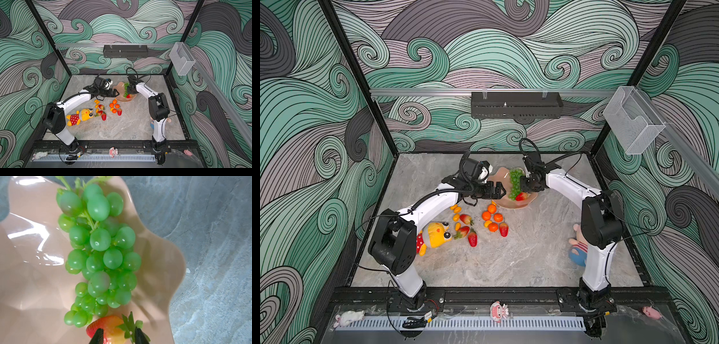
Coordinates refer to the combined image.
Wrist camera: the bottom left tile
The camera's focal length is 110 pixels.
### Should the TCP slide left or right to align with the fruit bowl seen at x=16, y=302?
left

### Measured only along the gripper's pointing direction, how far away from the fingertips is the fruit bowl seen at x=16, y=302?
6 cm from the fingertips.

